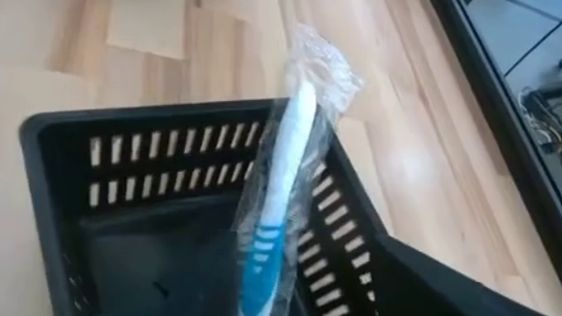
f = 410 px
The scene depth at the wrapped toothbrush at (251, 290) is 13.8 centimeters.
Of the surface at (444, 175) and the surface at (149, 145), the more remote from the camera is the surface at (444, 175).
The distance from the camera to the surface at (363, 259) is 15.4 centimeters.
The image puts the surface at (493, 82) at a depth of 34.5 centimeters.
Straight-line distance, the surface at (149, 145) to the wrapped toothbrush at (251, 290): 6.3 centimeters.
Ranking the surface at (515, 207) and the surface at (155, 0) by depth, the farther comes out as the surface at (515, 207).
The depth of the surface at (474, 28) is 38.8 centimeters.
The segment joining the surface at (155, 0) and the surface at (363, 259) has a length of 19.8 centimeters.
